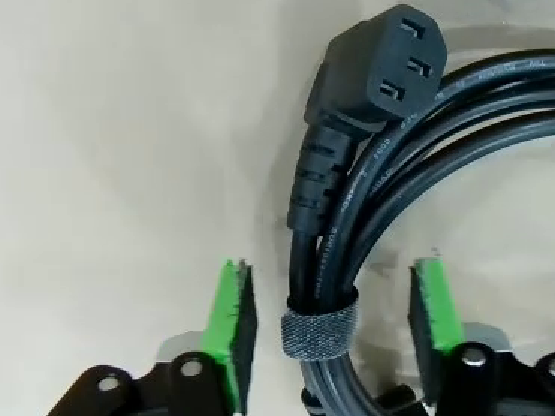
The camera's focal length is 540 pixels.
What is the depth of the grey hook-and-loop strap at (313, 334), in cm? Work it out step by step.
Actual size ≈ 1.8 cm
Endpoints: (282, 339), (355, 329)
Size in the image = √((355 − 282)² + (339 − 329)²) = 74 px
Depth = focal length × actual size / size in the image = 540 × 1.8 / 74 = 13.1 cm
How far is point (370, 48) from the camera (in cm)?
10.8
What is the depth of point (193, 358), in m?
0.104
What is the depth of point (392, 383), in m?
0.195
